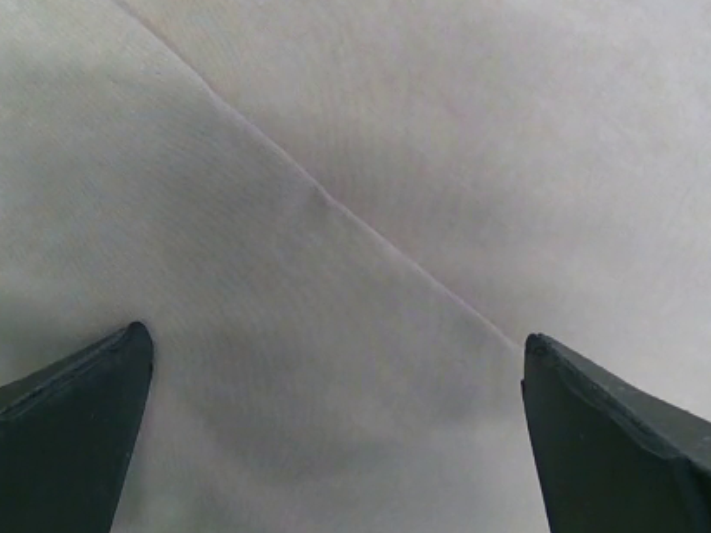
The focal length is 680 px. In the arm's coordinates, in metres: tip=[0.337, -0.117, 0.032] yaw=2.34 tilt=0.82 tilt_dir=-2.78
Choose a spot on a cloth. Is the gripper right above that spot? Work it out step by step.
Cloth: pixel (355, 118)
Spot straight below the gripper: (302, 325)
Error right in the image ≈ 0.012 m
Error up in the image ≈ 0.050 m
Image right, in the arm's axes = (cos(yaw), sin(yaw)) = (cos(2.34), sin(2.34)) = (-0.696, 0.718)
Image up, in the arm's axes = (-sin(yaw), cos(yaw)) = (-0.718, -0.696)
Move = error right · image right + error up · image up = 0.012 · (-0.696, 0.718) + 0.050 · (-0.718, -0.696) = (-0.044, -0.026) m
New position = tip + move = (0.337, -0.117) + (-0.044, -0.026) = (0.293, -0.143) m
Length of the move = √((-0.044)² + (-0.026)²) = 0.051 m
Lined up (within 0.02 m)? 0.051 ≥ 0.02, so no
